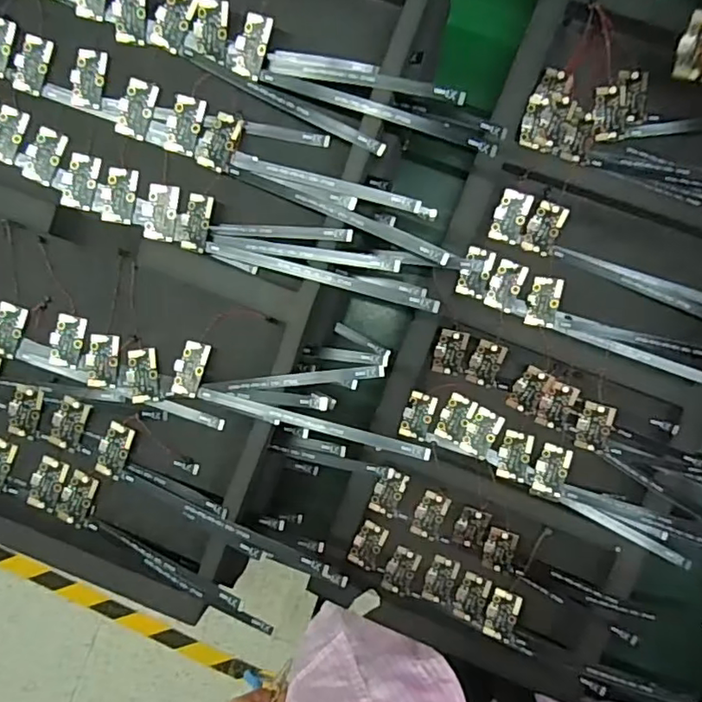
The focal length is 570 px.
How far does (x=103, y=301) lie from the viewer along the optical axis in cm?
39.2

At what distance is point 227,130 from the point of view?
37.3cm

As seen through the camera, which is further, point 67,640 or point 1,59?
point 67,640

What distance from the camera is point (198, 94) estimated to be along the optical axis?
375mm

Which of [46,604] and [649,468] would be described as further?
[46,604]

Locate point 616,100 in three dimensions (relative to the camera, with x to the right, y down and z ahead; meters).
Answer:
(0.191, -0.180, 0.423)

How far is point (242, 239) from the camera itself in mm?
370

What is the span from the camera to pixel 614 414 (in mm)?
418

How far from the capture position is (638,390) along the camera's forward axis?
0.418 meters

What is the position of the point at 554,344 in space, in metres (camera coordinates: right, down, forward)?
(0.146, -0.004, 0.417)

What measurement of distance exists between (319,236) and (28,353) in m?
0.228

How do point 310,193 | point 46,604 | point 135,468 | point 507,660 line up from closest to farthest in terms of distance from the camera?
point 310,193, point 135,468, point 507,660, point 46,604

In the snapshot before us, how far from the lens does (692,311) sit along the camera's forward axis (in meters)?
0.415

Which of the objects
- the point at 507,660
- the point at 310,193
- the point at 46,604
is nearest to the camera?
the point at 310,193

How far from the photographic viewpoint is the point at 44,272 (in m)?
0.398

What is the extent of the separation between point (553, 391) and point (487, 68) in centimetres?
25.0

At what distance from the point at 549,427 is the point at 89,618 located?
123.6 cm

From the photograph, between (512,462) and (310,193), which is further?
(512,462)

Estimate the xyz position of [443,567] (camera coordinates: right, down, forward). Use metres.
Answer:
(0.072, 0.172, 0.452)

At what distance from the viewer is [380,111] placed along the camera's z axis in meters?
0.341

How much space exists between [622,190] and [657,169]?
0.097 feet

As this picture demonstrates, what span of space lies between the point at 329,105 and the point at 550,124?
172 mm

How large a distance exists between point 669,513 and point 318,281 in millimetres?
302
